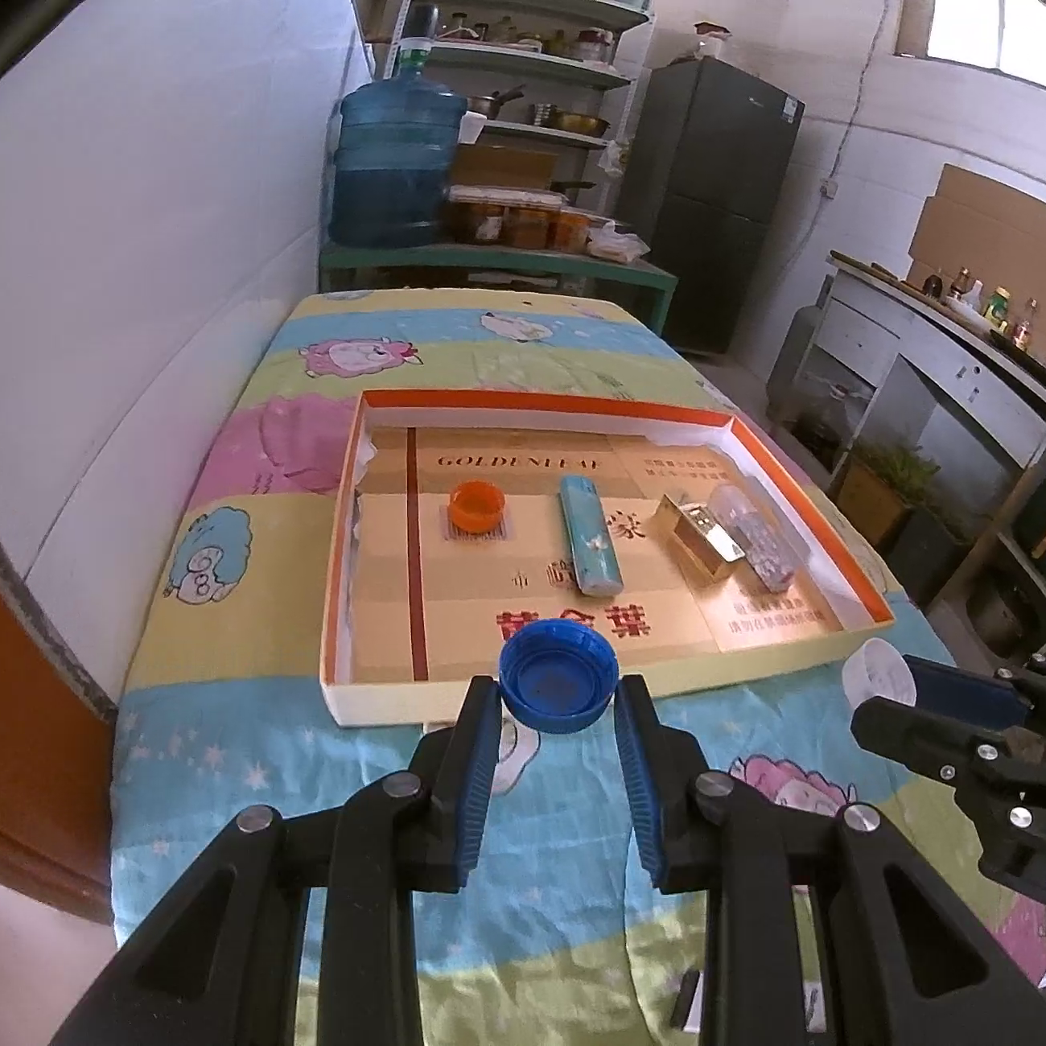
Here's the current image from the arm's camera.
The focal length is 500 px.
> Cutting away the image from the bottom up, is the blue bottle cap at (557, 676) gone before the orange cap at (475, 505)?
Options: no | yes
yes
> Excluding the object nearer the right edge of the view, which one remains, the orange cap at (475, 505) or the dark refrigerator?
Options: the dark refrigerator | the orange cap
the orange cap
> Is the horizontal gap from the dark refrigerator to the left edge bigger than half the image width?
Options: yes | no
yes
